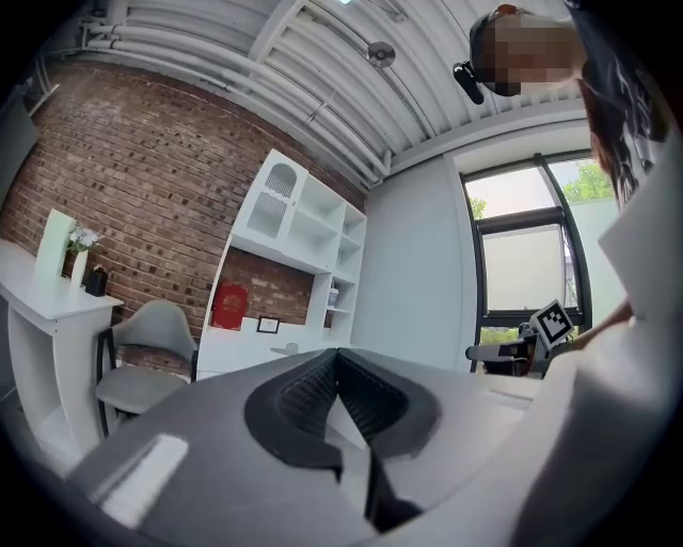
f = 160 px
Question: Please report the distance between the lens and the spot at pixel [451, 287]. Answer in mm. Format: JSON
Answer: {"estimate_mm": 1092}

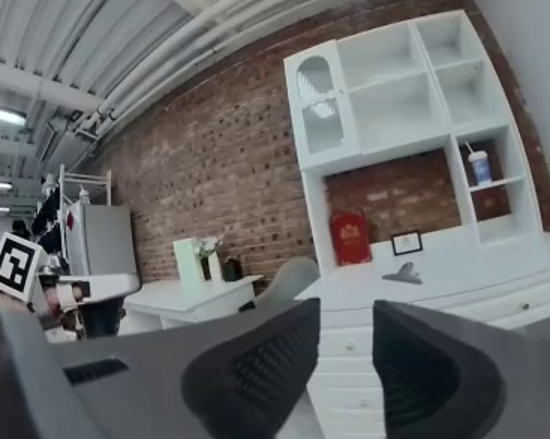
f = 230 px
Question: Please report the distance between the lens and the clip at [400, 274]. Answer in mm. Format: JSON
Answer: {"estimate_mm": 670}

